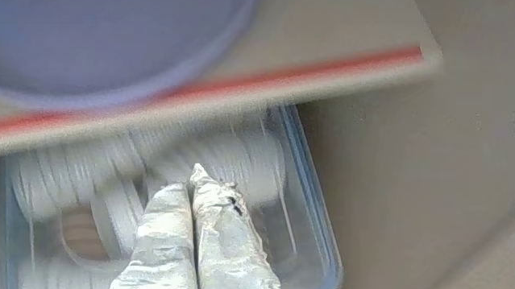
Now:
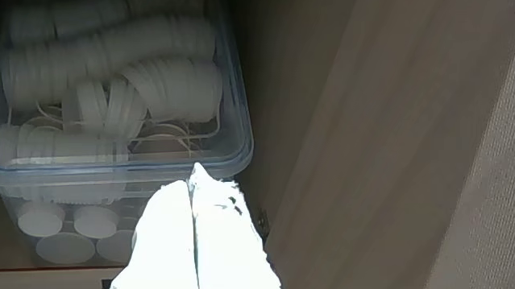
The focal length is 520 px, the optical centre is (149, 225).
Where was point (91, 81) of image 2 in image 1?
[121, 183]
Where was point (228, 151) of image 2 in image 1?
[309, 284]
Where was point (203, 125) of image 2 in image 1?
[263, 206]
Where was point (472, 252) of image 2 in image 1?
out of view
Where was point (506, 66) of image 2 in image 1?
out of view
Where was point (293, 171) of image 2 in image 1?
out of view
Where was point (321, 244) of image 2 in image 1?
out of view
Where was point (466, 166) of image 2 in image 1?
out of view
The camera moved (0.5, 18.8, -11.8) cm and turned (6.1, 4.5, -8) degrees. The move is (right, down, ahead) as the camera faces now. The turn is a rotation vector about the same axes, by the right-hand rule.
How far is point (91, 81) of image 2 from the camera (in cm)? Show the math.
Same point in image 1: (121, 183)
Lens distortion: small
Corrected for the turn = (121, 183) rotated by (-6.1, -4.5, 8) degrees = (82, 232)
Disparity in y = 232 - 81 = 151 px
Pixels from centre = 232 - 225 = 7 px
Depth = (focal length * move down - pixels from centre * move ahead) / disparity = (520 * 18.8 - 7 * (-11.8)) / 151 = (9776 - (-82.6)) / 151 = 9858.6 / 151 = 65.3 cm
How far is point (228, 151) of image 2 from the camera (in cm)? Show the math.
Same point in image 1: (309, 284)
Lens distortion: small
Corrected for the turn = (309, 284) rotated by (-6.1, -4.5, 8) degrees = (255, 358)
Disparity in y = 358 - 151 = 207 px
Pixels from centre = 358 - 225 = 133 px
Depth = (focal length * move down - pixels from centre * move ahead) / disparity = (520 * 18.8 - 133 * (-11.8)) / 207 = (9776 - (-1569.4)) / 207 = 11345.4 / 207 = 54.8 cm
